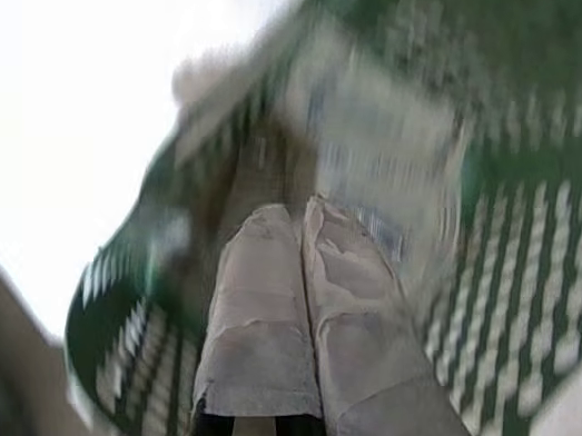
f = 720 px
For the log: distance between point (344, 85) and point (420, 176)?
A) 486 mm
B) 190 mm
C) 304 mm
D) 119 mm
Answer: D
I'd like the distance from the camera to point (512, 405).
A) 663 mm
B) 471 mm
Answer: B
For the log: distance between point (512, 405) and point (513, 370)?
A) 15 mm
B) 7 mm
C) 33 mm
D) 3 mm
Answer: C
What's the range from the camera to point (442, 265)?
A) 107 mm
B) 363 mm
C) 197 mm
D) 671 mm
Answer: D
Looking at this photo, what's the depth of point (2, 92)?
A) 416 mm
B) 656 mm
Answer: B
Ranking point (534, 178) and point (513, 370) by distance from the camera, which comes out farther?
A) point (534, 178)
B) point (513, 370)
Answer: A
